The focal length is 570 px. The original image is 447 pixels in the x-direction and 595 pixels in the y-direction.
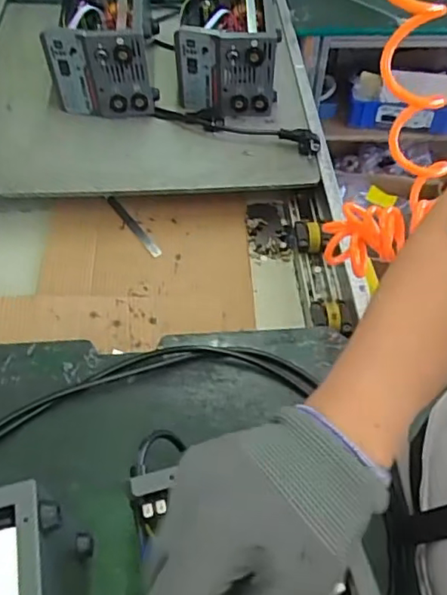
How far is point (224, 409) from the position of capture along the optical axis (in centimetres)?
65.9

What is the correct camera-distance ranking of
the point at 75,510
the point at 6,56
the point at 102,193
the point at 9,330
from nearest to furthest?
the point at 75,510 → the point at 9,330 → the point at 102,193 → the point at 6,56

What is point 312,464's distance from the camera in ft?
0.881

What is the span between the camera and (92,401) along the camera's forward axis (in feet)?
2.153

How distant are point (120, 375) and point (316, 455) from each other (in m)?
0.434

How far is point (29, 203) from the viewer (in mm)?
924

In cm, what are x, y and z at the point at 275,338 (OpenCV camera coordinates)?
(6.6, 5.1, 71.3)

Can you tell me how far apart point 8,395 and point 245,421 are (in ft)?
0.898

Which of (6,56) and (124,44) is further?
(6,56)

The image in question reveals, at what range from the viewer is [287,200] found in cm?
93.8

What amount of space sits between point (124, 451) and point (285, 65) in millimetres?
769

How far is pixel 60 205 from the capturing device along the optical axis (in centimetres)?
93.6

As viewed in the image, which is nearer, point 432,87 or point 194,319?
point 194,319

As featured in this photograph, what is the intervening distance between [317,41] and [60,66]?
601 mm

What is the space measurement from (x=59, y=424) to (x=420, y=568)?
1.264ft

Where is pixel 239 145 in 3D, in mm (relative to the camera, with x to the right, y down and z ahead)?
(28, -259, 947)

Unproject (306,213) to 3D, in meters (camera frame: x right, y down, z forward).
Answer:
(0.141, -0.143, 0.945)

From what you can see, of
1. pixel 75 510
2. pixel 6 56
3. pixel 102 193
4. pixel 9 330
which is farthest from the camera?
pixel 6 56

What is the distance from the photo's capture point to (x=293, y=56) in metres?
1.077

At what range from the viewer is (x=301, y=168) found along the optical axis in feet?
2.977

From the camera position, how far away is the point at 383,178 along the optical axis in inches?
57.91

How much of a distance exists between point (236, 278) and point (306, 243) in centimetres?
12.1

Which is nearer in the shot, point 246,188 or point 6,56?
point 246,188
